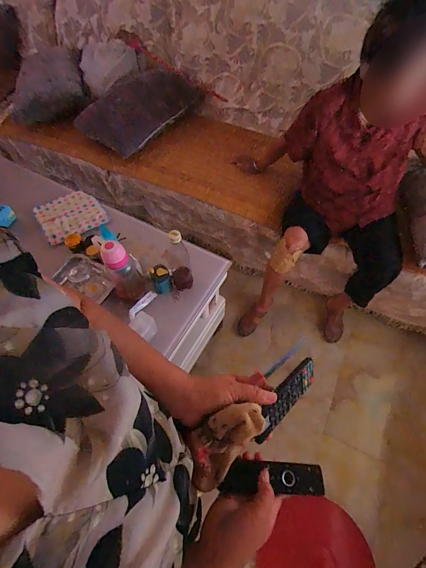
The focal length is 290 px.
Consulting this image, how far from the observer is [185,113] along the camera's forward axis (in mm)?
1602

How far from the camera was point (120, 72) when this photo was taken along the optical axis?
1690 mm

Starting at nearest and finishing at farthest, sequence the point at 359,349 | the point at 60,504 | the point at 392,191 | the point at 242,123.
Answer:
1. the point at 60,504
2. the point at 392,191
3. the point at 359,349
4. the point at 242,123

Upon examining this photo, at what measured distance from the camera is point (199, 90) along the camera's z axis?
170.5 cm

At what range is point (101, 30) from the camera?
6.578 feet

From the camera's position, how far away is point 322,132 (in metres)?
1.03

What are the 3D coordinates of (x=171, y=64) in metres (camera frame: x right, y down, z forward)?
(-0.241, -1.280, 1.684)

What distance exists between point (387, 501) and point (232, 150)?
1.66 metres

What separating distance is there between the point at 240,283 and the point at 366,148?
2.673 ft

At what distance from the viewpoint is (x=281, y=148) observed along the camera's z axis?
131.5 centimetres

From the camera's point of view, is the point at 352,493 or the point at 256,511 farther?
the point at 352,493

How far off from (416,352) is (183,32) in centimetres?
197.9

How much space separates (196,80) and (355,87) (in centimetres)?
115.9

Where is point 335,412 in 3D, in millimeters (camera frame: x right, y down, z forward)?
(520, 547, 1225)

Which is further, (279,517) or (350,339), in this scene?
(350,339)

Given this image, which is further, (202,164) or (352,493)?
(202,164)

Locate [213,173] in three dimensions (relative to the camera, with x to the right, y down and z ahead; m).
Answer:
(0.003, -0.546, 1.424)

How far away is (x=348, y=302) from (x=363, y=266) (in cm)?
22.2

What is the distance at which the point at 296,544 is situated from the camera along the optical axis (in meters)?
1.04

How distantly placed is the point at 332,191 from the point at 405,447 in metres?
1.08

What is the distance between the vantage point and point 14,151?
71.42 inches

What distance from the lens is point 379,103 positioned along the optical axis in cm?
87.6

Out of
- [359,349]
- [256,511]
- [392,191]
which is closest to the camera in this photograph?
[256,511]
